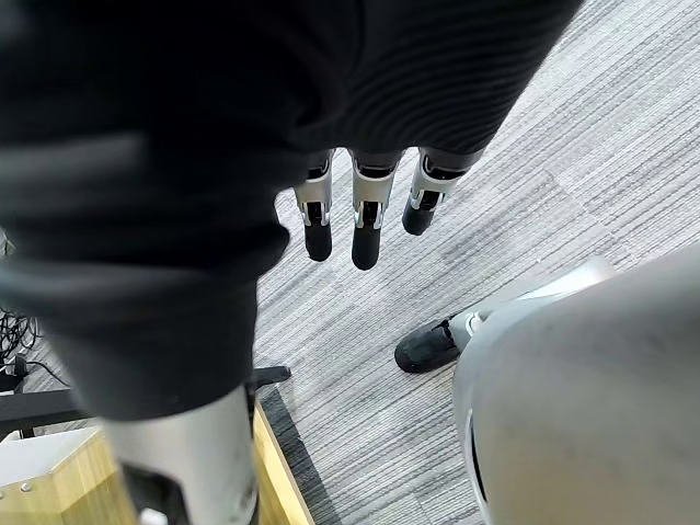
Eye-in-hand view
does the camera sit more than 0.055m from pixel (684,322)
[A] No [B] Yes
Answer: B
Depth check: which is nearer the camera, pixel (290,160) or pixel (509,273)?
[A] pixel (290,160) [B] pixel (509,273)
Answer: A
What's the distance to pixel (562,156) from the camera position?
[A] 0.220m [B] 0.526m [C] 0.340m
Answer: B
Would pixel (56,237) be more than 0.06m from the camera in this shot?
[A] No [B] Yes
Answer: A
